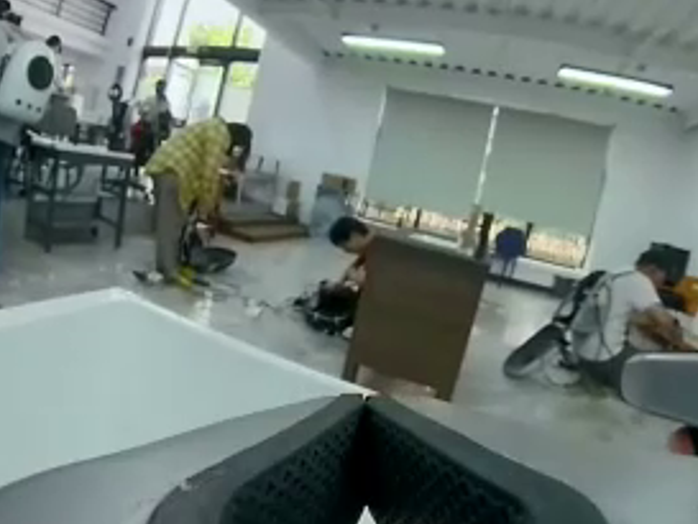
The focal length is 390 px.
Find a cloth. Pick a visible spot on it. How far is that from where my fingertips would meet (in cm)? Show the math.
Where the fingertips would meet: at (388, 387), depth: about 11.0 cm
Cloth: at (200, 149), depth: about 228.9 cm
Forward = object depth - fingertip depth = 228.9 - 11.0 = 217.9 cm
Right of the fingertips: about -100.5 cm
Down from the fingertips: about -42.4 cm
Straight-line distance = sqrt(forward^2 + right^2 + down^2) = sqrt(217.9^2 + (-100.5)^2 + (-42.4)^2) = 243.7 cm
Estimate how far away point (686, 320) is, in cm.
308.1
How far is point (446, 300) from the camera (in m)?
1.459
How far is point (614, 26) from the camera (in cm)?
312.1
